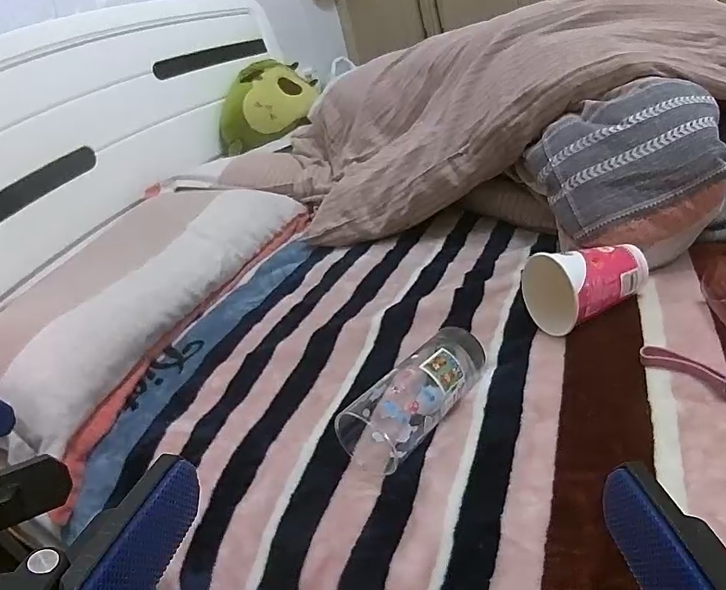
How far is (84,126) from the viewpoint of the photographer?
2.923 ft

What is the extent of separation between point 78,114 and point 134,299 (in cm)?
61.5

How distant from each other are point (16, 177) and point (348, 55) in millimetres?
1822

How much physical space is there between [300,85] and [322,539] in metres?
1.335

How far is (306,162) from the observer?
0.971 metres

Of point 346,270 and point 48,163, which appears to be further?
point 48,163

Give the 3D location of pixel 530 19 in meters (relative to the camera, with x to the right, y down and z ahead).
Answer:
(0.257, -0.446, 0.646)

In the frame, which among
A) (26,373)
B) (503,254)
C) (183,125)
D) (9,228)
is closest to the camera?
(26,373)

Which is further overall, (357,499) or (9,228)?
(9,228)

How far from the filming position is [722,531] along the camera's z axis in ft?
0.711

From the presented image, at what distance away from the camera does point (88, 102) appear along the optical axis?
35.37 inches

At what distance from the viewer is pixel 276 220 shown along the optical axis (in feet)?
2.710

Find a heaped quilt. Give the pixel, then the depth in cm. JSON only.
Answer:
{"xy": [555, 96], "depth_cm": 55.7}

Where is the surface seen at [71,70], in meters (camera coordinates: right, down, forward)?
(-0.657, -0.507, 0.849)

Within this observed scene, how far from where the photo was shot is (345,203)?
753 millimetres

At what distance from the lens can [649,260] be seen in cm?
48.1

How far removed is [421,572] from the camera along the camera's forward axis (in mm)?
278

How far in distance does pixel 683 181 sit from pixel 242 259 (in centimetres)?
61.9
